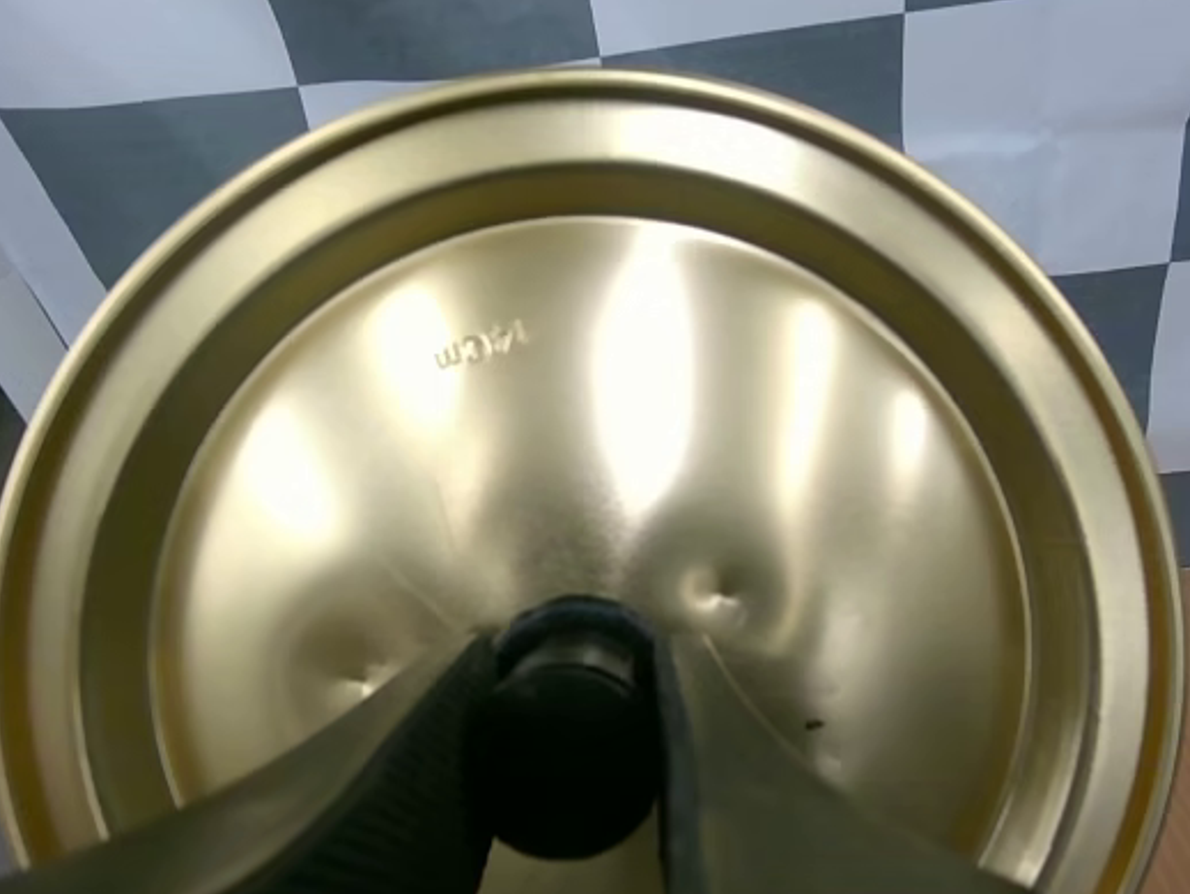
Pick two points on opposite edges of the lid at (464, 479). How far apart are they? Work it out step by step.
Physical size: about 18.7 cm
Endpoints: (25, 437), (1170, 548)
Size in the image = sqrt((1170 - 25)^2 + (548 - 437)^2) = 1150 px
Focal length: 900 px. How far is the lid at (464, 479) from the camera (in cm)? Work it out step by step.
Depth = focal length * physical size / size in the image = 900 * 18.7 / 1150 = 14.6 cm
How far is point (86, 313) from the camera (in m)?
0.505
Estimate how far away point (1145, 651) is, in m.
0.145
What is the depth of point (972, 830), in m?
0.151
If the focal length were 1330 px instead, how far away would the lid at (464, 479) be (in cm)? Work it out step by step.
Depth = focal length * physical size / size in the image = 1330 * 18.7 / 1150 = 21.6 cm
